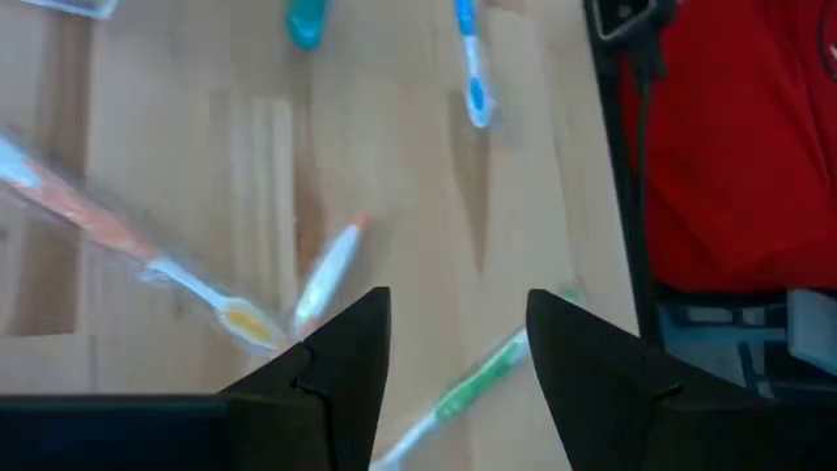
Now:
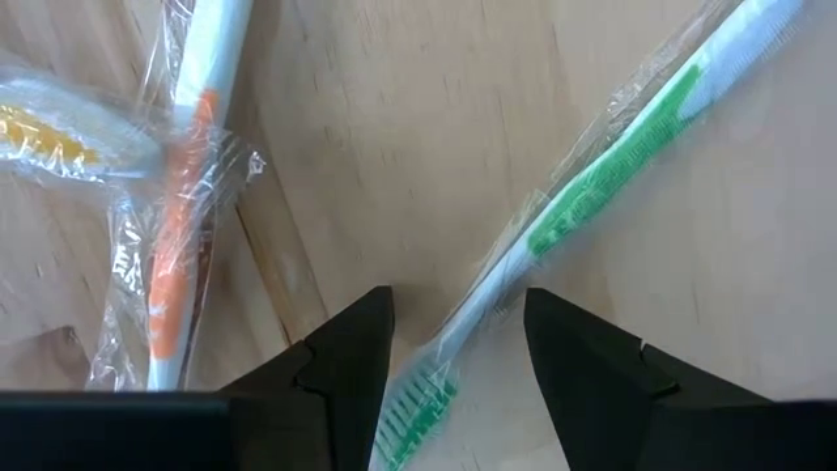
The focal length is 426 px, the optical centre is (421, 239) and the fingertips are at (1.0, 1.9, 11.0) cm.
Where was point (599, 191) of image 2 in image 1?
[471, 394]
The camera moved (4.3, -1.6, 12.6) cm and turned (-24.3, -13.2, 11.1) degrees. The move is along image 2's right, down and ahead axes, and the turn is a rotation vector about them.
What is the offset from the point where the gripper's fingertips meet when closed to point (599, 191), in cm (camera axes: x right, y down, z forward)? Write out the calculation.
Same point in image 1: (471, 394)
Lens distortion: small, but there's too little parallax to triangulate reliably
Depth by eye ≈ 10.6 cm
Right of the camera = (x - centre x) · depth / focal length = (599 - 421) · 10.6 / 426 = 4.4 cm
Down from the camera = (y - centre y) · depth / focal length = (191 - 239) · 10.6 / 426 = -1.2 cm
From the fingertips = (right, down, depth) - fingertips = (4.4, -1.2, 10.6) - (1.0, 1.9, 11.0) = (3.4, -3.1, -0.4) cm
Would closing now pinch that exact spot? no
